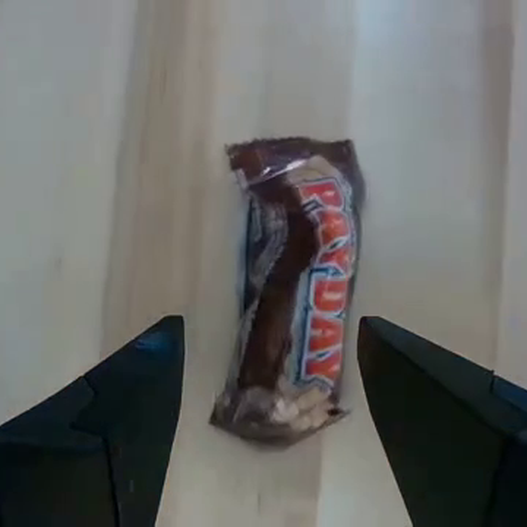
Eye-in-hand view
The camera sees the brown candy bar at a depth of 5 in.
